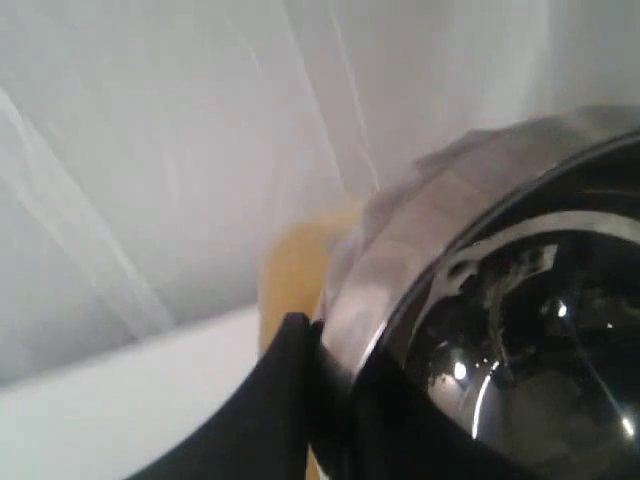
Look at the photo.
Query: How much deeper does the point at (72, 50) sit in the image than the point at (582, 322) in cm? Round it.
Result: Close to 31 centimeters.
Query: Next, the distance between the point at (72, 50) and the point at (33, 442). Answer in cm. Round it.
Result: 42 centimeters or so.
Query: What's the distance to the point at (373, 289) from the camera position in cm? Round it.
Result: 9 centimeters or so.
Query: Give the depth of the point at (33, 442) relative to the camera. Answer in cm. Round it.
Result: It's roughly 54 centimeters from the lens.
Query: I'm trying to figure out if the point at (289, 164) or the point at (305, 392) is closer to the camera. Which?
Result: Pretty sure it's the point at (305, 392).
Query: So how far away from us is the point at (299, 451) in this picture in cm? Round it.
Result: 6 centimeters or so.
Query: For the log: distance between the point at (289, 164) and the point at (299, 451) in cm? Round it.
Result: It's about 52 centimeters.
